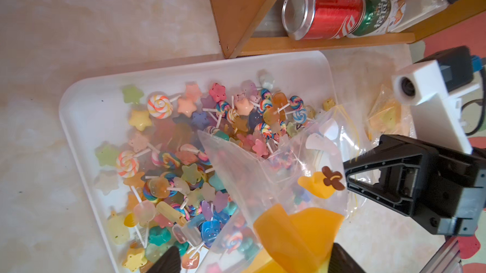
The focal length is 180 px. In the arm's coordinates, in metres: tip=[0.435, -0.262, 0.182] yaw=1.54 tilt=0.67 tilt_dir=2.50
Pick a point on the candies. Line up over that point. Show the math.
Candies: pixel (190, 174)
Where the gripper would land: (205, 204)
Gap right in the picture ≈ -0.017 m
Gap up in the picture ≈ 0.031 m
Picture right, in the arm's axes = (cos(yaw), sin(yaw)) = (cos(1.54), sin(1.54)) = (0.031, 1.000)
Picture up, in the arm's axes = (-sin(yaw), cos(yaw)) = (-1.000, 0.031)
Move = gap right * picture right + gap up * picture up = -0.017 * (0.031, 1.000) + 0.031 * (-1.000, 0.031) = (-0.032, -0.016) m
Goal = tip + move = (0.435, -0.262) + (-0.032, -0.016) = (0.403, -0.278) m
Distance to move = sqrt((-0.032)^2 + (-0.016)^2) = 0.036 m
Lined up already (within 0.02 m)? 0.036 >= 0.02, so no
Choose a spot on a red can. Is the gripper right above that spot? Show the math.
Red can: pixel (321, 13)
Where the gripper would land: (205, 204)
Gap right in the picture ≈ 0.139 m
Gap up in the picture ≈ 0.225 m
Picture right, in the arm's axes = (cos(yaw), sin(yaw)) = (cos(1.54), sin(1.54)) = (0.031, 1.000)
Picture up, in the arm's axes = (-sin(yaw), cos(yaw)) = (-1.000, 0.031)
Move = gap right * picture right + gap up * picture up = 0.139 * (0.031, 1.000) + 0.225 * (-1.000, 0.031) = (-0.221, 0.146) m
Goal = tip + move = (0.435, -0.262) + (-0.221, 0.146) = (0.214, -0.116) m
Distance to move = sqrt((-0.221)^2 + 0.146^2) = 0.265 m
Lined up (within 0.02 m)? 0.265 >= 0.02, so no
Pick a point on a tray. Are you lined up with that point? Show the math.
Tray: pixel (76, 124)
Where the gripper would land: (205, 204)
Gap right in the picture ≈ -0.128 m
Gap up in the picture ≈ 0.080 m
Picture right, in the arm's axes = (cos(yaw), sin(yaw)) = (cos(1.54), sin(1.54)) = (0.031, 1.000)
Picture up, in the arm's axes = (-sin(yaw), cos(yaw)) = (-1.000, 0.031)
Move = gap right * picture right + gap up * picture up = -0.128 * (0.031, 1.000) + 0.080 * (-1.000, 0.031) = (-0.084, -0.126) m
Goal = tip + move = (0.435, -0.262) + (-0.084, -0.126) = (0.351, -0.388) m
Distance to move = sqrt((-0.084)^2 + (-0.126)^2) = 0.151 m
Lined up (within 0.02 m)? 0.151 >= 0.02, so no
